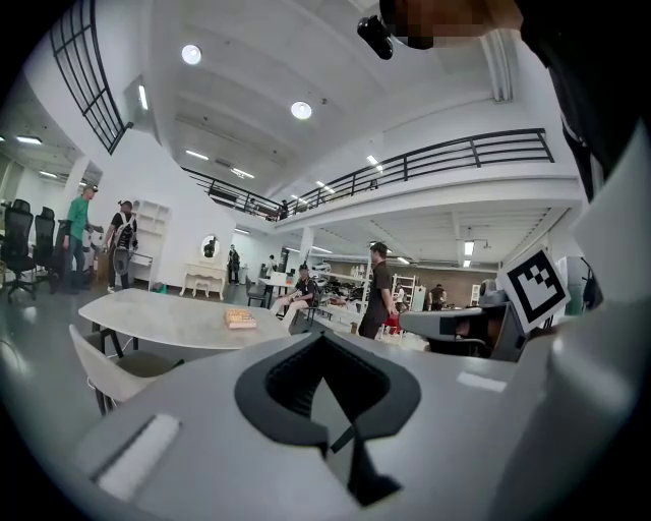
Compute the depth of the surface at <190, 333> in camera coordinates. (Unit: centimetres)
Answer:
I'd say 55.8 centimetres.
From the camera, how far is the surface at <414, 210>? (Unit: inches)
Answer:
Maybe 89.0 inches.
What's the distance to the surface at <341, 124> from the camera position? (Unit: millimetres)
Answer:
I'd estimate 3570 millimetres.
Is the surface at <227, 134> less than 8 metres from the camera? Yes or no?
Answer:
yes
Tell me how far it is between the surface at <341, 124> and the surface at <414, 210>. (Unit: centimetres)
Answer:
Looks like 344.9 centimetres.
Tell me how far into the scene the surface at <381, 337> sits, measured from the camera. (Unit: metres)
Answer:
The surface at <381, 337> sits about 2.968 metres away.
